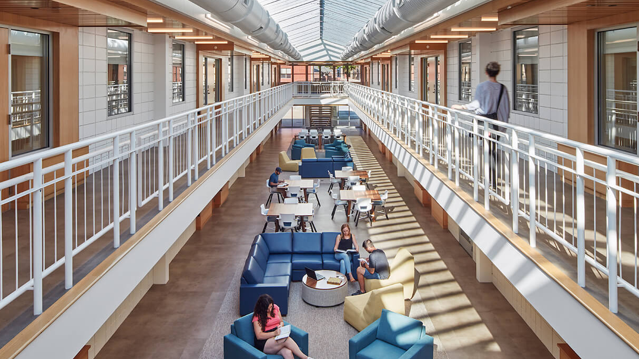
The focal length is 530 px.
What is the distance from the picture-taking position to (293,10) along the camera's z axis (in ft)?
70.5

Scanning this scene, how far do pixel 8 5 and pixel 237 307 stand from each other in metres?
5.85

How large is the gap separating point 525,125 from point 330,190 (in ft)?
30.3

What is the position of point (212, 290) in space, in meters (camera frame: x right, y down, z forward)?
(-2.04, 2.13, 10.19)

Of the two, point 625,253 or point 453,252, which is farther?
point 453,252

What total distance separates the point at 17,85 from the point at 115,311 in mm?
3728

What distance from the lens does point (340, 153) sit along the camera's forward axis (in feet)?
82.8

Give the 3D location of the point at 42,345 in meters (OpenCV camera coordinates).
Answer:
(-1.63, 0.97, 3.14)

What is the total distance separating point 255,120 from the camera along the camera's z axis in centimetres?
1484

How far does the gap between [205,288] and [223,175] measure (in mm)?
2541

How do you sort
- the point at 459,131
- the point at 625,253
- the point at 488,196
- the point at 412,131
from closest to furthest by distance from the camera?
1. the point at 625,253
2. the point at 488,196
3. the point at 459,131
4. the point at 412,131

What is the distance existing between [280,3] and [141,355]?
46.0 ft

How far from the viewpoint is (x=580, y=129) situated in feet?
27.0

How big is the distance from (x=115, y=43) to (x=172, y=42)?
3.40 meters

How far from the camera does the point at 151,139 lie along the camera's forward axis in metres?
12.1

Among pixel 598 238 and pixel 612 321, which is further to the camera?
pixel 598 238

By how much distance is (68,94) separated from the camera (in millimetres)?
8481

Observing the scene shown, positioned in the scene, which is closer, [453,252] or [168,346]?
[168,346]

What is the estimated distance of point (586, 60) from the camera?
7.91 meters

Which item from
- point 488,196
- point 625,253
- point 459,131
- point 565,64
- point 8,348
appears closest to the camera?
point 8,348

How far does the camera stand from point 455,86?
1570 cm

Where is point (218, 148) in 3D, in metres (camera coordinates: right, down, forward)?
(-1.79, -0.54, 9.42)

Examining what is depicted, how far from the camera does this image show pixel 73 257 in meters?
4.22
